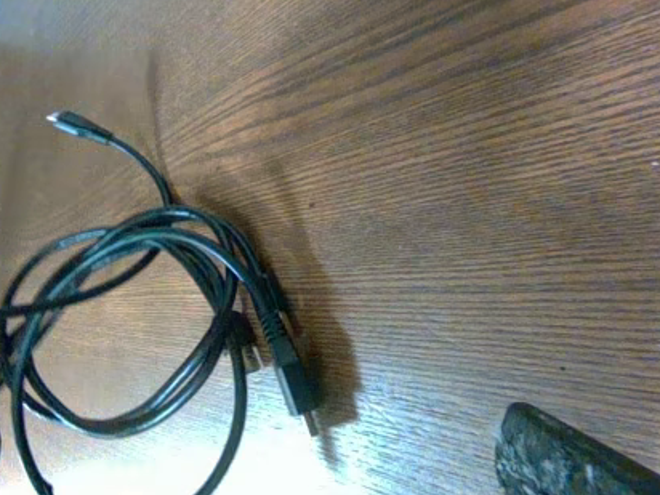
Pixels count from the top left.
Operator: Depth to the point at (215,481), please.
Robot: 10.1 inches
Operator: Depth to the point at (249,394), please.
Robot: 10.0 inches
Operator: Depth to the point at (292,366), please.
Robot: 8.4 inches
